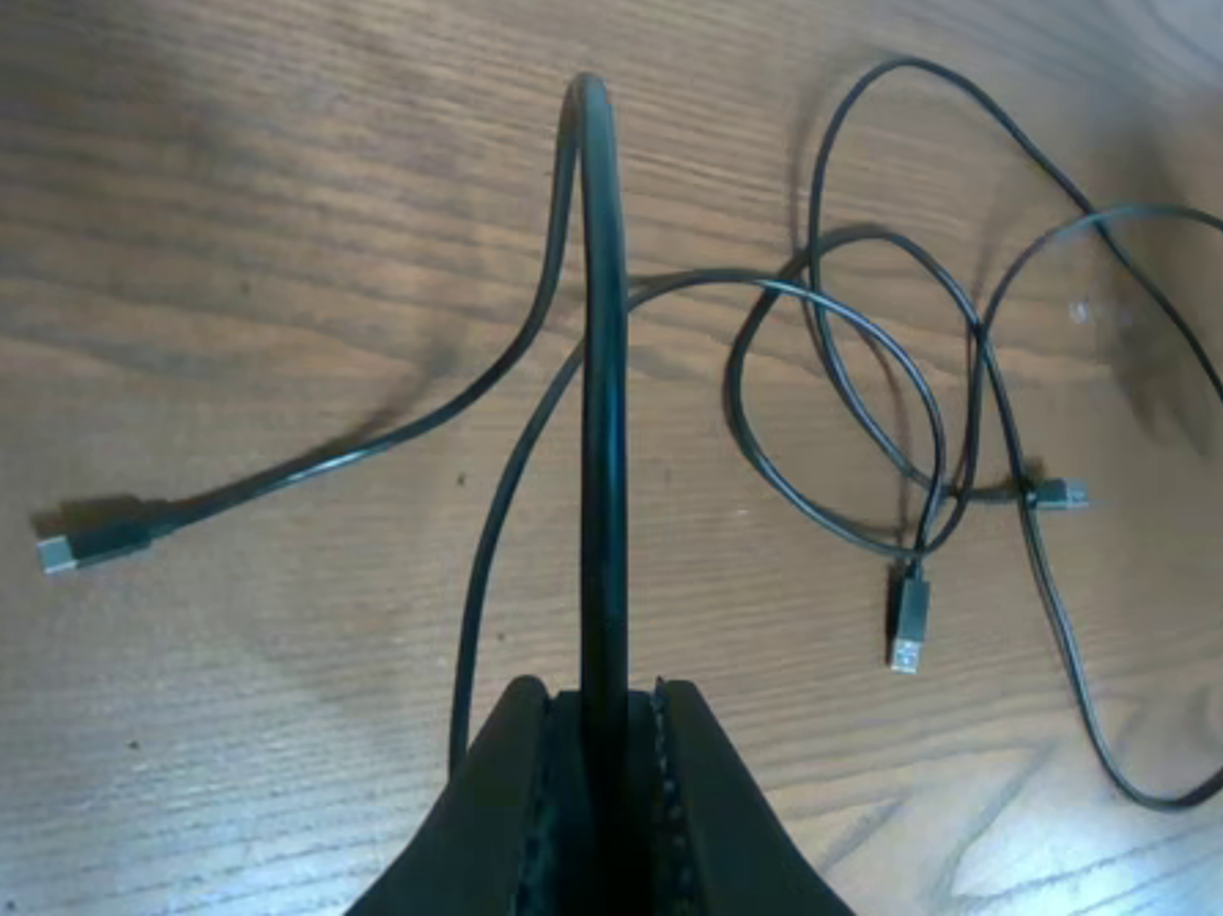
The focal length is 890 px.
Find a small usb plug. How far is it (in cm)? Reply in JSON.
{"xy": [909, 588], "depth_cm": 39.2}
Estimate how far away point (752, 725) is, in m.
0.34
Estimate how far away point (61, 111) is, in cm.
24.8
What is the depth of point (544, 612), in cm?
30.3
